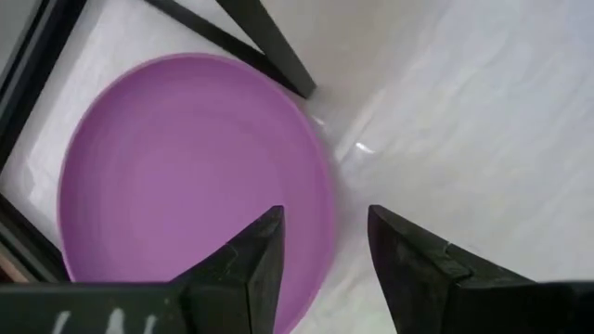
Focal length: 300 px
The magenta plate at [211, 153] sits 111 millimetres from the gripper's fingertips.
